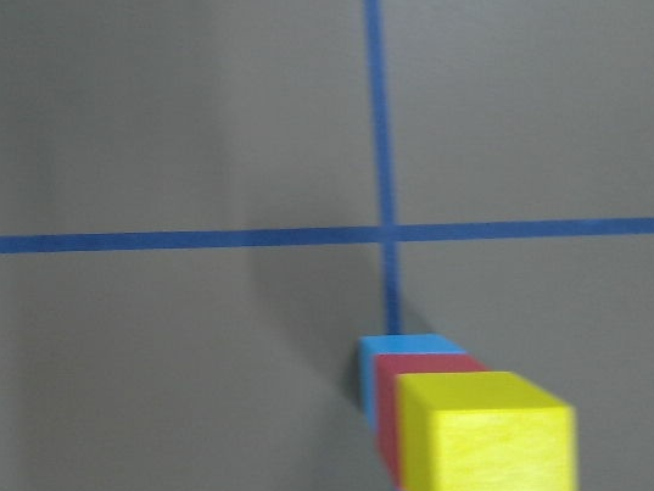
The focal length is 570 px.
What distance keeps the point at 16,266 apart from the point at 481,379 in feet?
0.876

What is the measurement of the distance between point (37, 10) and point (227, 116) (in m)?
0.125

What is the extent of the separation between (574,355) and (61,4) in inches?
14.68

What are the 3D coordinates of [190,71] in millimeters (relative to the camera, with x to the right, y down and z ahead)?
(-80, -103, 331)

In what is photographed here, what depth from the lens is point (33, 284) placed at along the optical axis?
1.074ft

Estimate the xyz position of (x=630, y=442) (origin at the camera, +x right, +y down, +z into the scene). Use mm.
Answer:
(190, 124, 360)

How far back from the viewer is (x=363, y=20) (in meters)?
0.337

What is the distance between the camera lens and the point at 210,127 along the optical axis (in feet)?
1.092

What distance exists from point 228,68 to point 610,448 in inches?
13.07

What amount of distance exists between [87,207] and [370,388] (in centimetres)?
19.4

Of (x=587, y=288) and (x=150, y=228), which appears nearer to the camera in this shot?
(x=150, y=228)

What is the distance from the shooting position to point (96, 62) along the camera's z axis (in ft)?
1.070

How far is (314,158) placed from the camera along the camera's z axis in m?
0.338

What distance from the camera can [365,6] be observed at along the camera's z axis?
0.337m

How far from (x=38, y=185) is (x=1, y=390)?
0.123 meters

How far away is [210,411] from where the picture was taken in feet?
1.110

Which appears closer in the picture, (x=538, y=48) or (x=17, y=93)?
(x=17, y=93)

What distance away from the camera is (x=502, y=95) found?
1.136 feet

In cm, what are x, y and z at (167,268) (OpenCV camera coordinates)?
(-9.5, 1.4, 33.3)

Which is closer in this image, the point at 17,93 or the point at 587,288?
the point at 17,93

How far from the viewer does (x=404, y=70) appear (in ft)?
1.118
